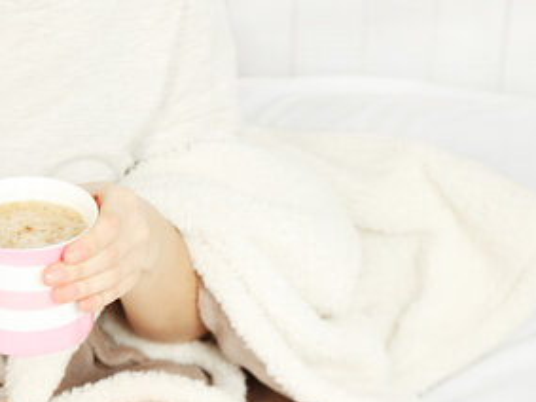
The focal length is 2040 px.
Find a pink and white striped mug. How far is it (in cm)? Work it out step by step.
Location: (16, 274)
Edges: (4, 179), (25, 355)
Span in the image = √((25 − 4)² + (355 − 179)²) = 177 px
Physical span ≈ 10.8 cm
Distance from the camera = focal length × physical span ÷ span in the image = 2040 × 10.8 ÷ 177 = 124.5 cm
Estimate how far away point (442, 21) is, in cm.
197.6
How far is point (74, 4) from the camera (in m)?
1.477
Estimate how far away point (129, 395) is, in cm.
145.8
